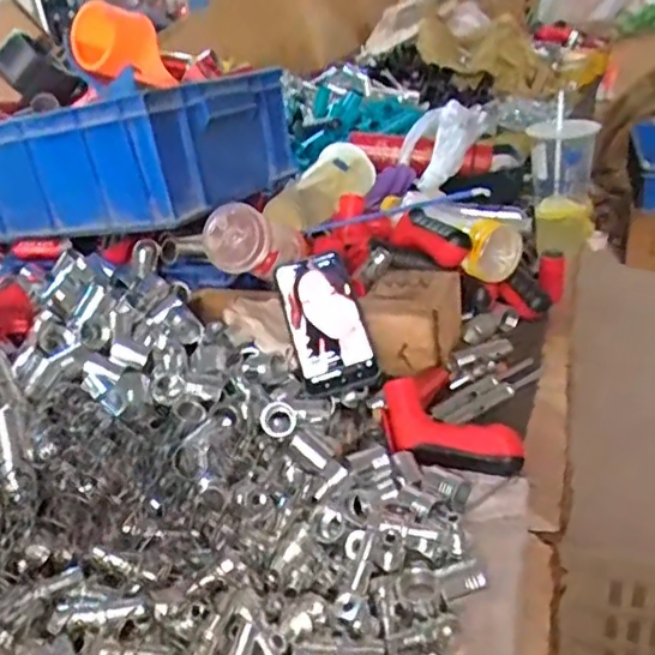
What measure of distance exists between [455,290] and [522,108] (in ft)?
2.877

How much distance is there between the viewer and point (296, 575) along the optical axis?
1.543ft

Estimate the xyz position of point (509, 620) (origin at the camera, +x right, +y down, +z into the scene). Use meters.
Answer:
(0.123, 0.199, 0.461)

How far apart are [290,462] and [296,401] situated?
8.3 cm

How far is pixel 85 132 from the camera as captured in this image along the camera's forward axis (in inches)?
28.99

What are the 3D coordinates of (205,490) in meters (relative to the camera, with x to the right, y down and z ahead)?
(-0.085, 0.114, 0.477)

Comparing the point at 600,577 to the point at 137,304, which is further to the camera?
the point at 600,577

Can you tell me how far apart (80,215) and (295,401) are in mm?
363

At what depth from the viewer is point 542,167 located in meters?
0.913

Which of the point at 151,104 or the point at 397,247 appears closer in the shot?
the point at 151,104

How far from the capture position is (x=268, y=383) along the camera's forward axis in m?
0.655

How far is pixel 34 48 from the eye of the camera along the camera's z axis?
78.5 centimetres

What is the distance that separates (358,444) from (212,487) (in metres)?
0.187

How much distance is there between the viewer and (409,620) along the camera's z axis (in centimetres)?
45.9

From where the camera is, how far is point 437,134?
0.902m

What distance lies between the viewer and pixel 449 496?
0.550 meters

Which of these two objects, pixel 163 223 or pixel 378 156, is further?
pixel 378 156

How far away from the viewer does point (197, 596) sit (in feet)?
1.405

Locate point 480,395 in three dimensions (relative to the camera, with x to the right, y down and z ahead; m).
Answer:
(0.152, 0.067, 0.678)

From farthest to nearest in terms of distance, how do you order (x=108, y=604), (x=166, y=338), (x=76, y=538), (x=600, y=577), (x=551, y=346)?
(x=600, y=577)
(x=551, y=346)
(x=166, y=338)
(x=76, y=538)
(x=108, y=604)

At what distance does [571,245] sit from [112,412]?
650mm

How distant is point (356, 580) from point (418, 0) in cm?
181.5

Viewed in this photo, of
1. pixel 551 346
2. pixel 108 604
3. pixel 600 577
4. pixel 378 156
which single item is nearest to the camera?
pixel 108 604
